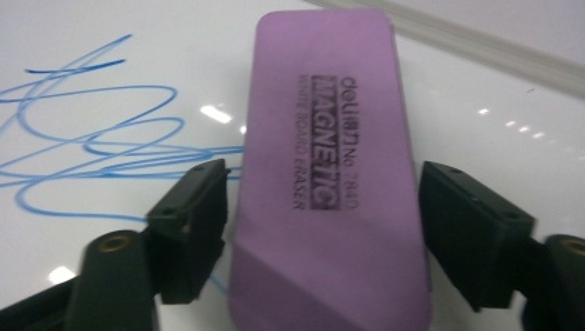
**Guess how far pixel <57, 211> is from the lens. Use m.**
The z-distance from the camera to pixel <57, 211> is 0.116 meters.

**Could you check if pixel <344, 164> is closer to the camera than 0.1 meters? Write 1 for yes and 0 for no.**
1

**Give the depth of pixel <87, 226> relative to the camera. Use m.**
The camera sees pixel <87, 226> at a depth of 0.113 meters.

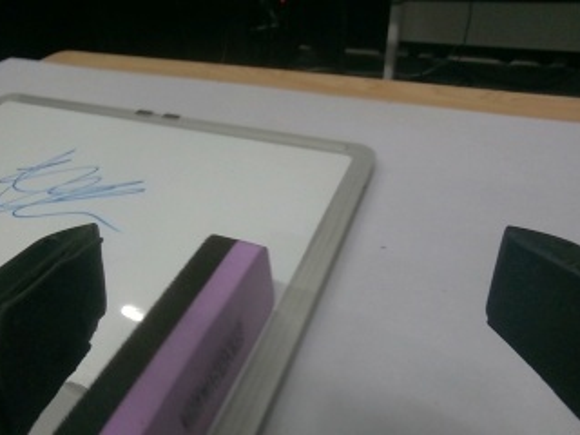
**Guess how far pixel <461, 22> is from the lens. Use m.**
The z-distance from the camera to pixel <461, 22> is 1.462 meters.

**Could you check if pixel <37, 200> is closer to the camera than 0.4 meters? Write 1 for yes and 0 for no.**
1

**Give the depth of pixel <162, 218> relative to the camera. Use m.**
The camera sees pixel <162, 218> at a depth of 0.272 meters.

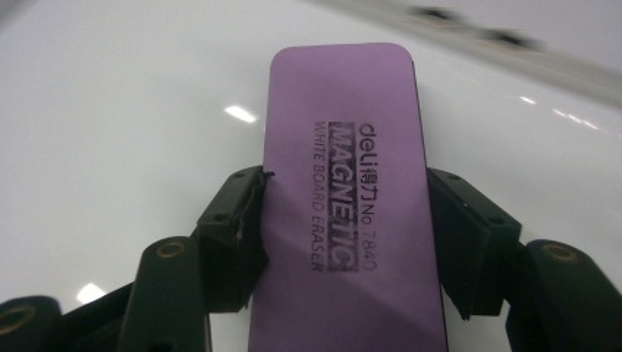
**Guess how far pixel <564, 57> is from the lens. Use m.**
The z-distance from the camera to pixel <564, 57> is 0.138 meters.

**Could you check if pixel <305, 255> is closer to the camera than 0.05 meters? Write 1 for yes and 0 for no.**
0

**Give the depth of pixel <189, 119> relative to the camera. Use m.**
The camera sees pixel <189, 119> at a depth of 0.141 meters.

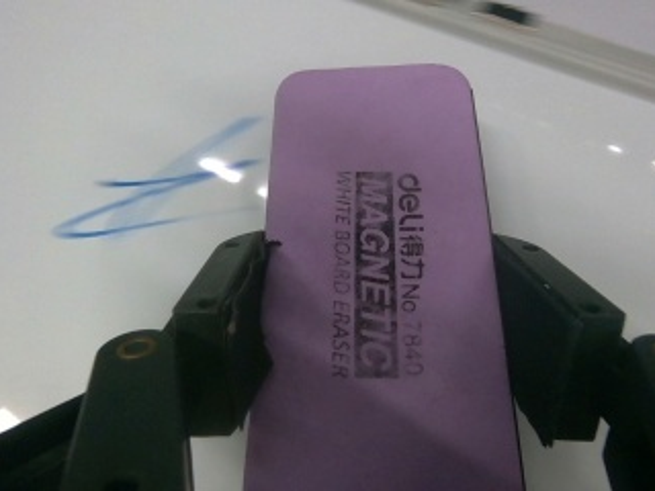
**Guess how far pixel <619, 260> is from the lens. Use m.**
The z-distance from the camera to pixel <619, 260> is 0.122 meters.

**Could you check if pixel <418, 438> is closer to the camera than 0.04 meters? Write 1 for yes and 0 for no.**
0

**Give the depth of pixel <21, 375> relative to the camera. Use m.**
The camera sees pixel <21, 375> at a depth of 0.119 meters.

